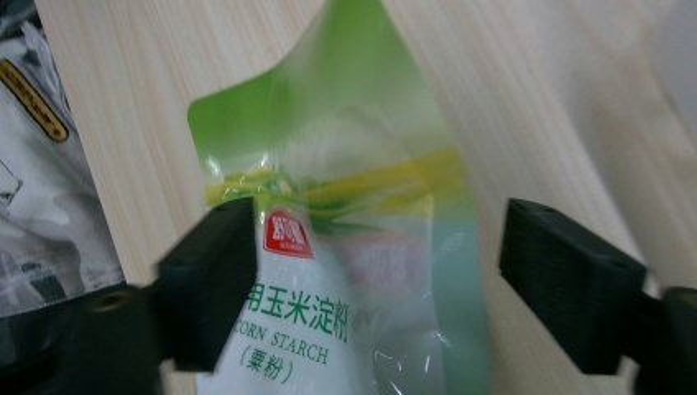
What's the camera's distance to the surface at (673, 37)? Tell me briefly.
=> 13.6 cm.
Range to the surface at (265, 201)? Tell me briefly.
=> 17.5 cm, roughly.
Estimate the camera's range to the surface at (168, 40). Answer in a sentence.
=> It's 19.9 cm away.
